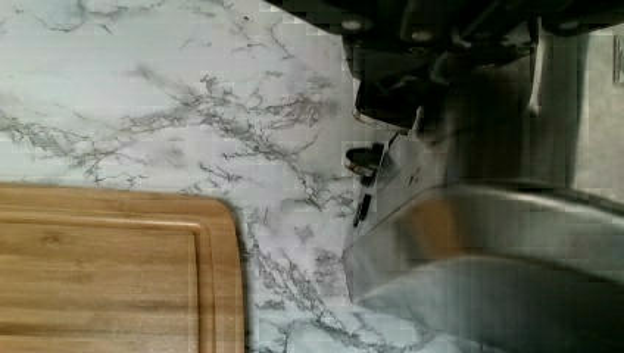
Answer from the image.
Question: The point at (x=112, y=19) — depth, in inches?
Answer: 13.7 in

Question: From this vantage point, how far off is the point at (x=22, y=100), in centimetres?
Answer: 31.4 cm

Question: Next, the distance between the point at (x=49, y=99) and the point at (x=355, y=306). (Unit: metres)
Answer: 0.253 m

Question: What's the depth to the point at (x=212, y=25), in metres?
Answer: 0.358 m

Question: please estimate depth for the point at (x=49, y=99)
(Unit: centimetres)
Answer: 31.7 cm

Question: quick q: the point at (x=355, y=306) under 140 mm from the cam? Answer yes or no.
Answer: no

